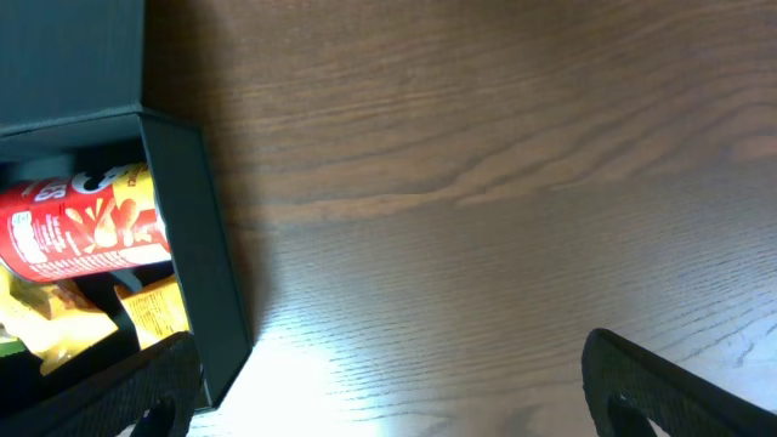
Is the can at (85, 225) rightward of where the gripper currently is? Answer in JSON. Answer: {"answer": false}
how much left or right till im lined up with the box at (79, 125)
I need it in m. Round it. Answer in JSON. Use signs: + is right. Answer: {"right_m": -0.16}
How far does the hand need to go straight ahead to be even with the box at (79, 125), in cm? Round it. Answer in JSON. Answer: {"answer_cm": 14}
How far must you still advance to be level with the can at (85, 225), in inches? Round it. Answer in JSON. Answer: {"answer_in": 5}
